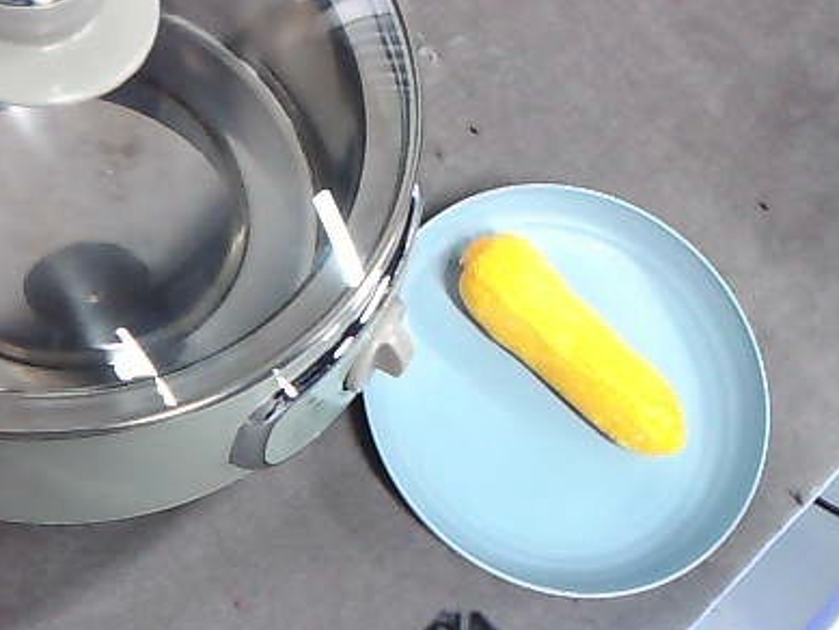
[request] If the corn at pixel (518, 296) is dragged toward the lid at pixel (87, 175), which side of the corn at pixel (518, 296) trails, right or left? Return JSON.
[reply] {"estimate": "right"}
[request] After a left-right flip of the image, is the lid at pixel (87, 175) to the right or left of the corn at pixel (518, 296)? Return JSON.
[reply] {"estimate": "right"}
